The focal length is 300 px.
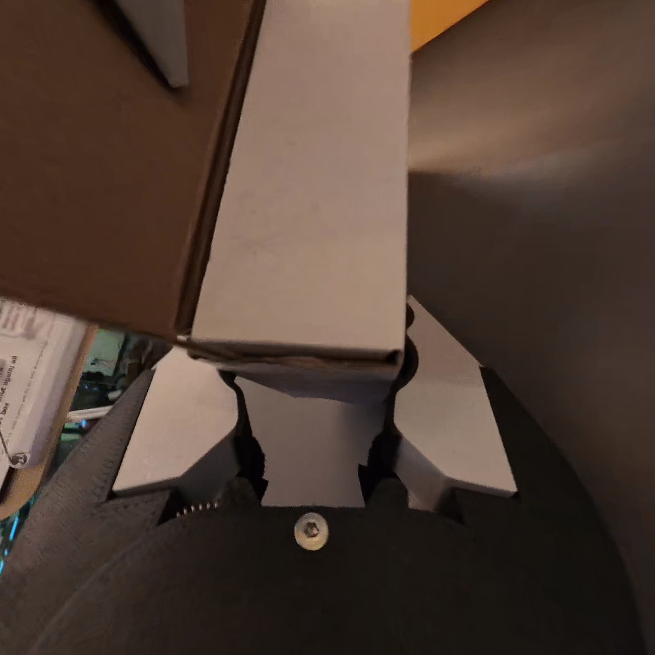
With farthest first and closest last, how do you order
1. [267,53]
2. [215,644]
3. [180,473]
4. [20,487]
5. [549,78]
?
[20,487] → [549,78] → [267,53] → [180,473] → [215,644]

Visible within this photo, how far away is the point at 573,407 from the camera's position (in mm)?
104

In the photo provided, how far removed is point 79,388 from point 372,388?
18.863 ft

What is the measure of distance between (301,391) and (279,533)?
2.58 inches

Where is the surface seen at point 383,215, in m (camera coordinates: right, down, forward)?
(0.013, -0.027, 0.072)

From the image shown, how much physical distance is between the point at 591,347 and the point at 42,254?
151 millimetres

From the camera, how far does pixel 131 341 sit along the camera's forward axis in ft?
13.70

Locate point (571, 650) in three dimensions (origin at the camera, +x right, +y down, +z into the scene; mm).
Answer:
(31, 42, 40)

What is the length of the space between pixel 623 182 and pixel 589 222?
0.053 feet

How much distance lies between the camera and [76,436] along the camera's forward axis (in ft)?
14.83

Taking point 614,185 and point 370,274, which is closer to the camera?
point 370,274

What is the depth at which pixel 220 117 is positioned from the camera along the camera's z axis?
0.278 ft

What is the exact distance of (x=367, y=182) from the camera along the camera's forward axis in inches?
2.97

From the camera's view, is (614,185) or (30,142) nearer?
(30,142)

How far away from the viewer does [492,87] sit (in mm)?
161

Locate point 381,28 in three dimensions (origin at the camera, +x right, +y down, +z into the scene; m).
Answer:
(0.016, -0.090, 0.089)

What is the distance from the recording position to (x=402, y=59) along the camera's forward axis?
86 millimetres

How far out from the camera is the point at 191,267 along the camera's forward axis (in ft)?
0.24

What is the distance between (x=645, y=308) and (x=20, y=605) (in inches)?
6.45

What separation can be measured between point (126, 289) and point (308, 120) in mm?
66

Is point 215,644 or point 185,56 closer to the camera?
point 215,644

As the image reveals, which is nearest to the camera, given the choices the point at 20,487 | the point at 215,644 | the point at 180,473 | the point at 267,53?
the point at 215,644

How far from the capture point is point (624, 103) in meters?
0.12
